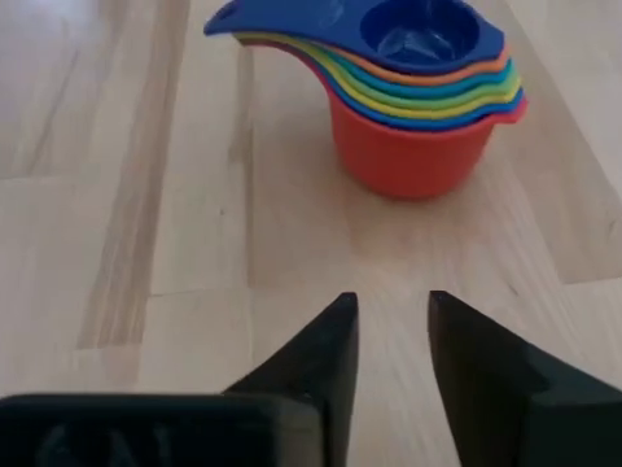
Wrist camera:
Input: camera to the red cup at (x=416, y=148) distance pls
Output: roughly 6.7 inches
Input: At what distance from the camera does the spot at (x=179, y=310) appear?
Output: roughly 7.5 inches
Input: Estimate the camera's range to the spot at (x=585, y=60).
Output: roughly 10.1 inches
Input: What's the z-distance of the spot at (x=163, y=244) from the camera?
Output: roughly 8.3 inches
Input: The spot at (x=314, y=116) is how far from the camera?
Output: roughly 9.8 inches
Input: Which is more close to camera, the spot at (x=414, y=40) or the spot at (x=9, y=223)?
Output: the spot at (x=414, y=40)
